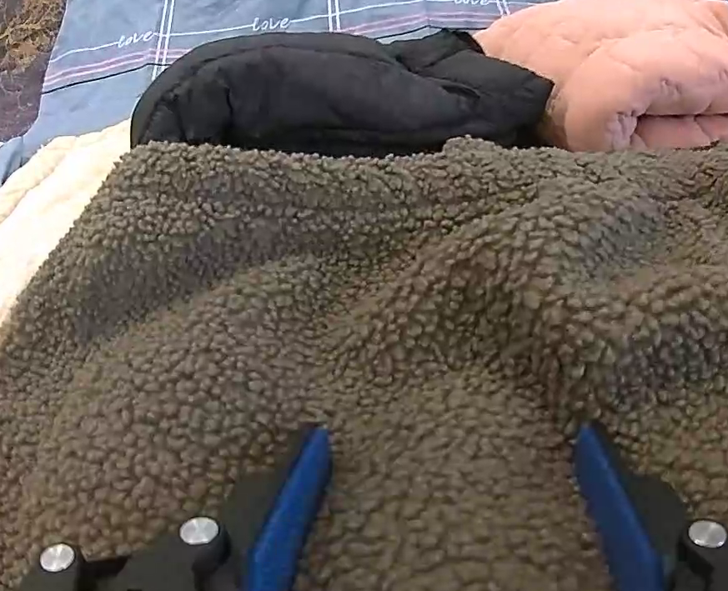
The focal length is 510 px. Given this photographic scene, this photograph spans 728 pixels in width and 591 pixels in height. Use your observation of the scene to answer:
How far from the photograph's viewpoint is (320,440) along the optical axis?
11.4 cm

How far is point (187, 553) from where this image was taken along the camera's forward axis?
7.5 centimetres

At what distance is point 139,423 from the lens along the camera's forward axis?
0.415 ft

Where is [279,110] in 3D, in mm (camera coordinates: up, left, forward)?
(95, 46, 254)

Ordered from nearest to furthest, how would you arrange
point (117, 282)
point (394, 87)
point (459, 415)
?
point (459, 415) < point (117, 282) < point (394, 87)

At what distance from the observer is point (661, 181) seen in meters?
0.173

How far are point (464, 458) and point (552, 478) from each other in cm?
2.1

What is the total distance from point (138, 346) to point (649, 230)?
0.559ft

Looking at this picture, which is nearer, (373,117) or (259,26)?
(373,117)

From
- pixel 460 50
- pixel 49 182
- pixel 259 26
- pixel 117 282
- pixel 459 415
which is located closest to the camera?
pixel 459 415

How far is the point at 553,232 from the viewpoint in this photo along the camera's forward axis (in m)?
0.141

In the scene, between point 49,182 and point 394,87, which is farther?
point 49,182

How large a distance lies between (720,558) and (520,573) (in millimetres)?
40

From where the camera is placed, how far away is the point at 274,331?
155 mm

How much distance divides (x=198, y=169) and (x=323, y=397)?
0.104 metres

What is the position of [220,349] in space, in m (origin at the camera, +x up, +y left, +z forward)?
(-0.015, 0.042, 0.146)

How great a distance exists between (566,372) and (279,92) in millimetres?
204

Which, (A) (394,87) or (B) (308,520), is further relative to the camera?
(A) (394,87)

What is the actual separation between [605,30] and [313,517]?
1.104ft

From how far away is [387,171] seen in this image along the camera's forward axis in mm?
192

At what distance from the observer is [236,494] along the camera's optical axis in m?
0.093

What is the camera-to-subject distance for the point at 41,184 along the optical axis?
0.509 m

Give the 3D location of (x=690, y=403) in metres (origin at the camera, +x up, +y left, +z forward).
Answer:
(-0.028, -0.081, 0.109)
